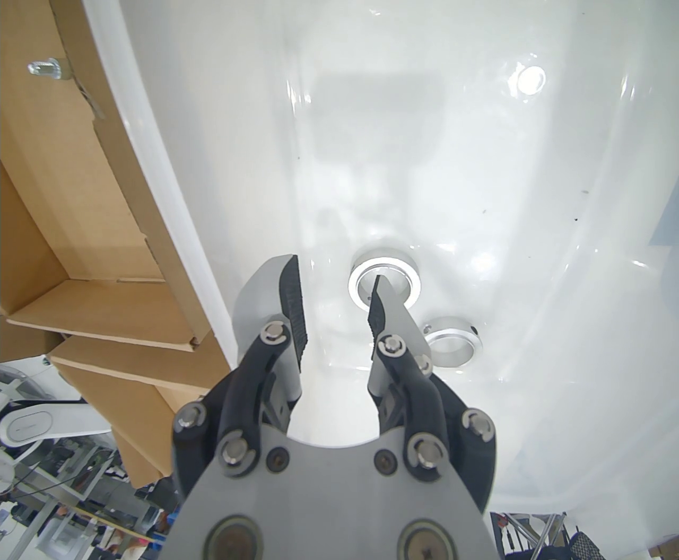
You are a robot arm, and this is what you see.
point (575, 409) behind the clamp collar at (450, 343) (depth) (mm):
32
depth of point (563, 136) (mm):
120
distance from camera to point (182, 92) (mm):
139
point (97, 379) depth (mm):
278
